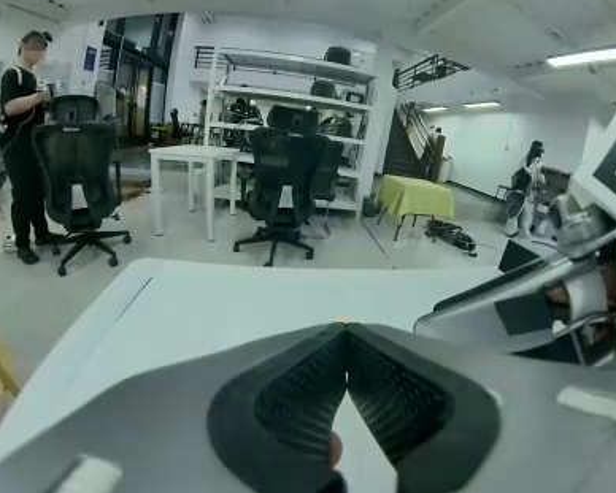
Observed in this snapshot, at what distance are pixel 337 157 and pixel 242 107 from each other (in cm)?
141.5

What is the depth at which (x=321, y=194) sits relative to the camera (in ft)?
7.552

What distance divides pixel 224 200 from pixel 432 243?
272.3 centimetres

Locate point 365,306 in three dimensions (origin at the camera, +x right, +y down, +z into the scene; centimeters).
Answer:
(7.5, 8.2, 31.3)

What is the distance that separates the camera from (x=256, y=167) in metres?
1.504

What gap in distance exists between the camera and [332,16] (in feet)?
7.578

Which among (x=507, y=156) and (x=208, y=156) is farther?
(x=507, y=156)

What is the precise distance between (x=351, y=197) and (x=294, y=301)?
3266mm

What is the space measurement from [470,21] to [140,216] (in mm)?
4580

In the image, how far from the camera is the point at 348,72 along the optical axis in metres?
2.308

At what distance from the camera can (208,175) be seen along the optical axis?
1.866 m

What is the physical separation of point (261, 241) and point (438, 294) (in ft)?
5.815

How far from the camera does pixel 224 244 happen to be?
210.2cm

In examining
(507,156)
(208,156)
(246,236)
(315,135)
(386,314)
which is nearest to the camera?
(386,314)

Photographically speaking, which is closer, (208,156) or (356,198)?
(208,156)

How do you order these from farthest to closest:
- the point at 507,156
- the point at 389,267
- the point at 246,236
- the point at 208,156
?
the point at 507,156 → the point at 246,236 → the point at 389,267 → the point at 208,156

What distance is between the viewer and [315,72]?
8.264 feet

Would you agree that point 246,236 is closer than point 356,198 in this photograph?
Yes

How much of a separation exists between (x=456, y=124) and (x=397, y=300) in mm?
6499

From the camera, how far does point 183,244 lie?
1.995 metres

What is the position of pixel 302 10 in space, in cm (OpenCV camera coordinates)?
(-20.2, -311.1, 229.0)

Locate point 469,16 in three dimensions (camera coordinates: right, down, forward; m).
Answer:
(1.868, -2.755, 1.659)

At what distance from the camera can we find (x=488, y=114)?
3922 mm
